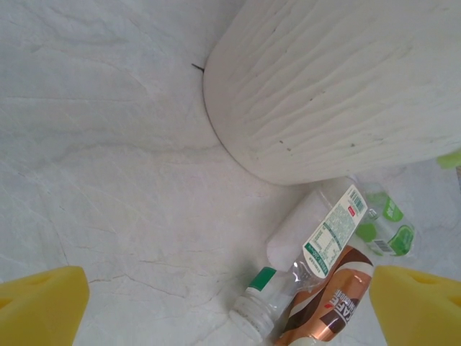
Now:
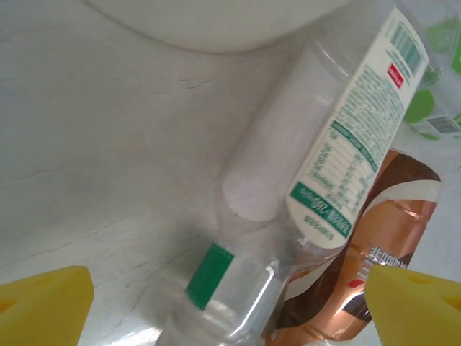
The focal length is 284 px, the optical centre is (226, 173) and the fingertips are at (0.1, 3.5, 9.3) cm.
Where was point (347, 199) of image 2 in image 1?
[327, 256]
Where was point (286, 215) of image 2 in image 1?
[302, 254]
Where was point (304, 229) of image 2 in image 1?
[308, 263]
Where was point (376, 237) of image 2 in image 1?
[339, 285]
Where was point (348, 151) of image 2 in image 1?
[329, 236]
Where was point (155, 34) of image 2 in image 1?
[252, 171]
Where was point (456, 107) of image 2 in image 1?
[387, 235]
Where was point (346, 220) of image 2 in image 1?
[326, 266]
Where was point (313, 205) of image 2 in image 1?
[313, 253]
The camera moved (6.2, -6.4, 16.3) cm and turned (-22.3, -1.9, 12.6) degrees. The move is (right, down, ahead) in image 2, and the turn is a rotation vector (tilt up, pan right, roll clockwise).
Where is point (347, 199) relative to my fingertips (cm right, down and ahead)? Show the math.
Match in image 1: (327, 256)
Lens distortion: small
With the camera's turn undone = (327, 256) rotated by (22.3, 1.9, -12.6) degrees = (339, 120)
Shift in y = 120 - 199 = -79 px
Pixels from centre = 120 - 173 = -53 px
Depth = (focal length * move down - pixels from centre * move ahead) / shift = (284 * (-6.4) - (-53) * 16.3) / (-79) = (-1817.6 - (-863.9)) / (-79) = -953.7 / (-79) = 12.1 cm
Right of the camera = (x - centre x) * depth / focal length = (347 - 226) * 12.1 / 284 = 5.2 cm
Down from the camera = (y - centre y) * depth / focal length = (199 - 173) * 12.1 / 284 = 1.1 cm
From the fingertips = (right, down, depth) - fingertips = (5.2, 1.1, 12.1) - (0.1, 3.5, 9.3) = (5.1, -2.4, 2.8) cm
If I closed now, would that point be between the fingertips? no
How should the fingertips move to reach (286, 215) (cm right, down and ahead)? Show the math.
Match in image 1: (302, 254)
Lens distortion: small
With the camera's turn undone = (302, 254) rotated by (22.3, 1.9, -12.6) degrees = (314, 123)
Shift in y = 123 - 215 = -92 px
Pixels from centre = 123 - 173 = -50 px
Depth = (focal length * move down - pixels from centre * move ahead) / shift = (284 * (-6.4) - (-50) * 16.3) / (-92) = (-1817.6 - (-815)) / (-92) = -1002.6 / (-92) = 10.9 cm
Right of the camera = (x - centre x) * depth / focal length = (286 - 226) * 10.9 / 284 = 2.3 cm
Down from the camera = (y - centre y) * depth / focal length = (215 - 173) * 10.9 / 284 = 1.6 cm
From the fingertips = (right, down, depth) - fingertips = (2.3, 1.6, 10.9) - (0.1, 3.5, 9.3) = (2.2, -1.9, 1.6) cm
If I closed now, would that point be between the fingertips? no
